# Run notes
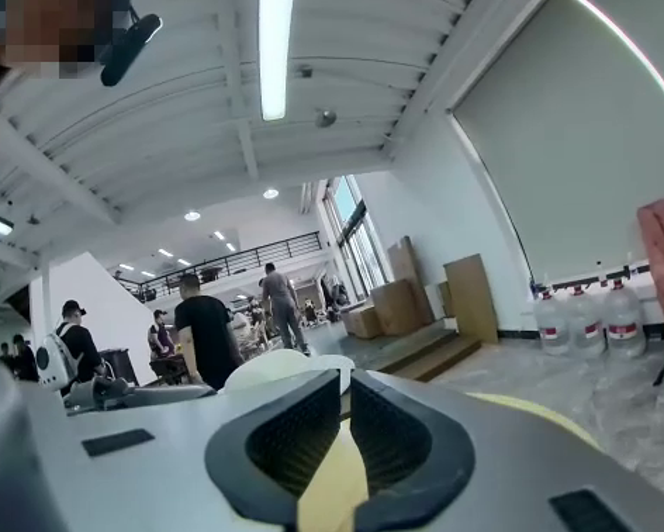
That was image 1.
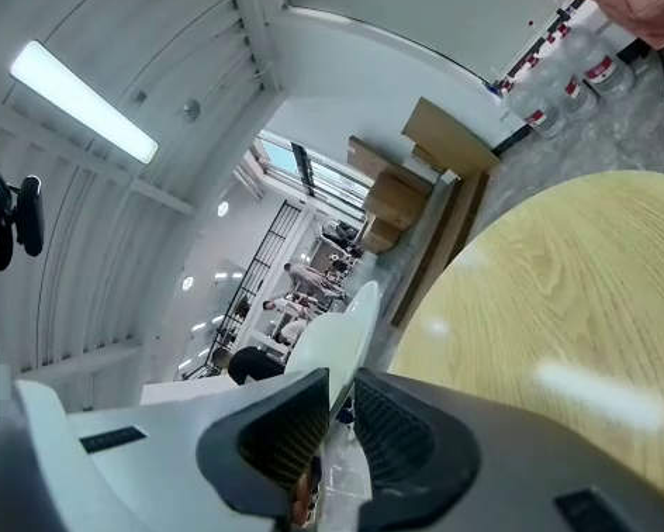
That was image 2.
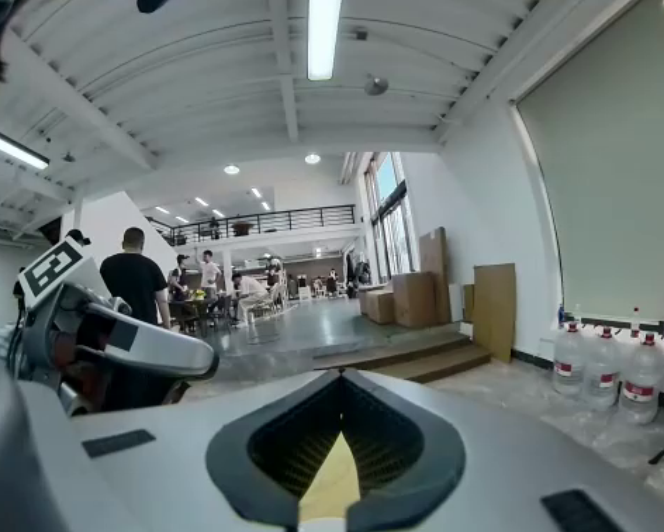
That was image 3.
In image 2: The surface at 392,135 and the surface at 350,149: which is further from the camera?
surface at 350,149

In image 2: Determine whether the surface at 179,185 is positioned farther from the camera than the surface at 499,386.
Yes.

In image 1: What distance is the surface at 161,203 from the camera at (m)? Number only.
1.94

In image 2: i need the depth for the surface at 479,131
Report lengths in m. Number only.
1.38

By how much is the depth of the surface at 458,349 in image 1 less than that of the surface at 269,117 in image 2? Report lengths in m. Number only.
0.43

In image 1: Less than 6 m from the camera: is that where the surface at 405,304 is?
Yes.

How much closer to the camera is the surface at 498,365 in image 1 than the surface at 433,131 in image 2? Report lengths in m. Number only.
0.38

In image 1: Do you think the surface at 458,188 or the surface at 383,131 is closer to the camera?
surface at 458,188

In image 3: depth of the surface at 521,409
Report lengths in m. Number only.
0.87

